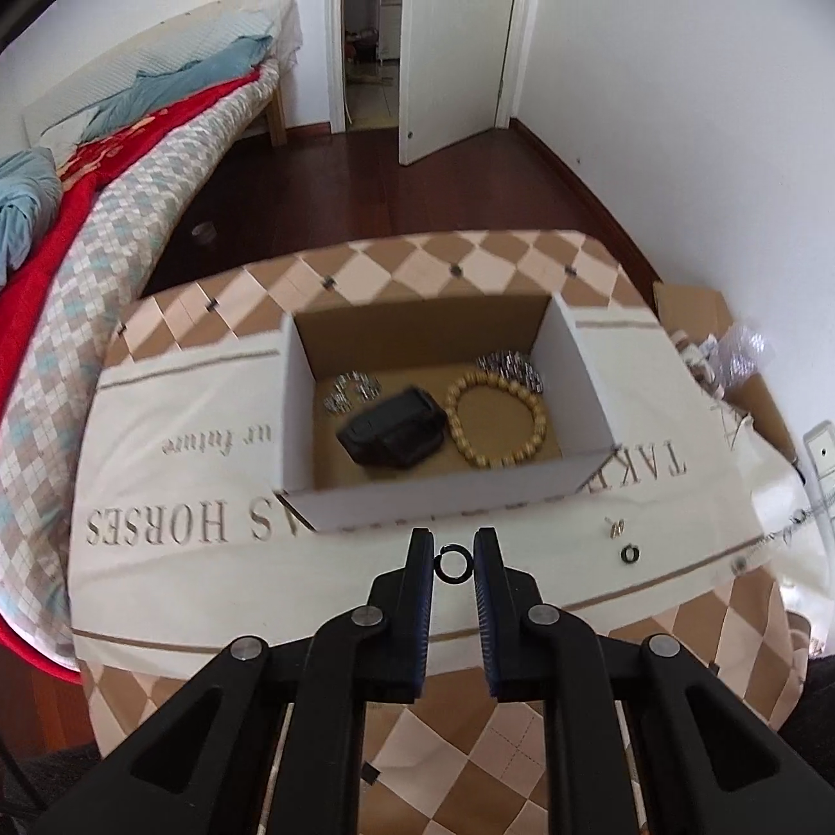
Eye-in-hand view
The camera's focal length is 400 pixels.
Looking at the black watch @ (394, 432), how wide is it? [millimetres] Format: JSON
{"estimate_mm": 60}

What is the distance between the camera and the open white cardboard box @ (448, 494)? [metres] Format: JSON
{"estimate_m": 0.208}

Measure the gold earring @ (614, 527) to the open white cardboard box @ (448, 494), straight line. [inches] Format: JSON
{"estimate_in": 4.9}

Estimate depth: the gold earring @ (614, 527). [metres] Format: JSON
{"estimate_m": 0.248}

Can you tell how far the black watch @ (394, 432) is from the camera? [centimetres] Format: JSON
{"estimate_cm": 21.7}

